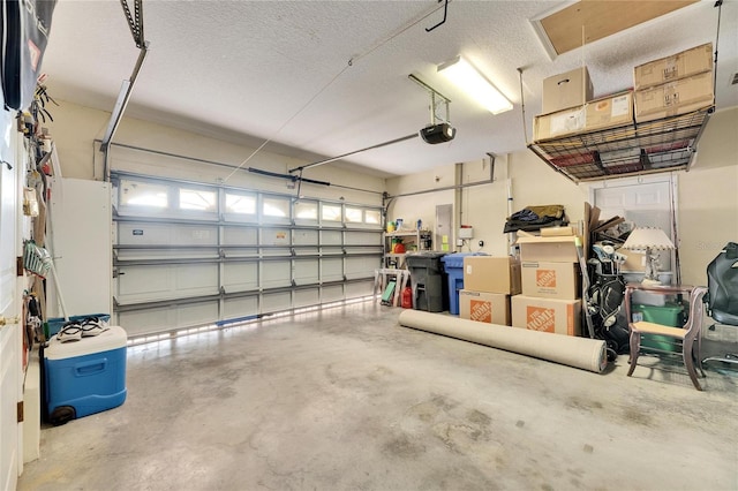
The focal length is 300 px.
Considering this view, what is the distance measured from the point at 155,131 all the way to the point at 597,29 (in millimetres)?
5268

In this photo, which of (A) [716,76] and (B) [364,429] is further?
(A) [716,76]

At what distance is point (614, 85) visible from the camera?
3.31 meters

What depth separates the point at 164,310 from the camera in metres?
4.28

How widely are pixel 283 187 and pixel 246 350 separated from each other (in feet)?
10.6

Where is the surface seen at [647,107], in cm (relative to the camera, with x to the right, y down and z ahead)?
(224, -111, 240)

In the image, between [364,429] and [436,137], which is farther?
[436,137]

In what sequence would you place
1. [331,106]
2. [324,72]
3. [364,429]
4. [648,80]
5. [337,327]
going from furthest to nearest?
1. [337,327]
2. [331,106]
3. [324,72]
4. [648,80]
5. [364,429]

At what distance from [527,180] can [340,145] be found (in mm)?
3524

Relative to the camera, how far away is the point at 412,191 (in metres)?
7.29

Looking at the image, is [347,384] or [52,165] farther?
[52,165]

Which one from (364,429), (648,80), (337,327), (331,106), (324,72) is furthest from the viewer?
(337,327)

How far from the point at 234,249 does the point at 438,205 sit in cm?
433

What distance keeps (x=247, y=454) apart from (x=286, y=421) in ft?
1.18

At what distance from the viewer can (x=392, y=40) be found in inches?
103

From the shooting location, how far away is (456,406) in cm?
227

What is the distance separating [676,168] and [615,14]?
2783mm

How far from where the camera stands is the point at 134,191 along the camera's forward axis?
4.10 m

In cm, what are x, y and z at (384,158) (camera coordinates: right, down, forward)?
(32, -177, 608)

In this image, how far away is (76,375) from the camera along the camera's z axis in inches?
85.5

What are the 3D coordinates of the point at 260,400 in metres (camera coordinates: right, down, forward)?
(-0.88, 1.25, 2.40)

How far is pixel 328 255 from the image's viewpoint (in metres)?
6.40

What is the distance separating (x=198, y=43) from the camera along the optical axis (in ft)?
8.57
